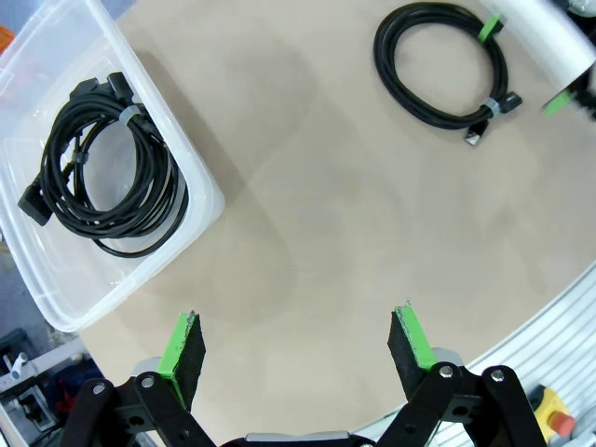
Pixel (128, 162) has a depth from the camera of 344 millimetres.
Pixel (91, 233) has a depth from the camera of 304 millimetres.
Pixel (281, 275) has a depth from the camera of 338 millimetres.
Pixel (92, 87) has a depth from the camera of 295 millimetres.
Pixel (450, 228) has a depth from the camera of 316 millimetres.
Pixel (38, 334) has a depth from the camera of 1407 millimetres.
